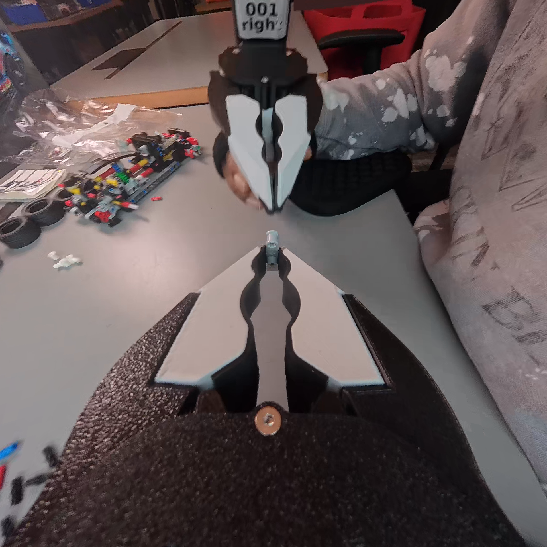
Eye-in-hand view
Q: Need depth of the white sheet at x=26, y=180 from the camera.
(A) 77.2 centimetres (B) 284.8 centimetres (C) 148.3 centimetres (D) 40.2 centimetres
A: D
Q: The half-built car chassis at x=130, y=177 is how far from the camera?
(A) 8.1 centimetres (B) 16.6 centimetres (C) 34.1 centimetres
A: C
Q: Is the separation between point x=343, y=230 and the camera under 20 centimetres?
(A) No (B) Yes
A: A
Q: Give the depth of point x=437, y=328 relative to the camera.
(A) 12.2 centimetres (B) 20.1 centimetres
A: B
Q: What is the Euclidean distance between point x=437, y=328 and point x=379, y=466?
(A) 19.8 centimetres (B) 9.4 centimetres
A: A
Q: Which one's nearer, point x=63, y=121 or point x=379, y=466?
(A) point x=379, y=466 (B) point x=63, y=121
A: A
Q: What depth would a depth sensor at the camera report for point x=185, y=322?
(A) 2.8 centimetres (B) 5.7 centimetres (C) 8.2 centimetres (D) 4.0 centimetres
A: C
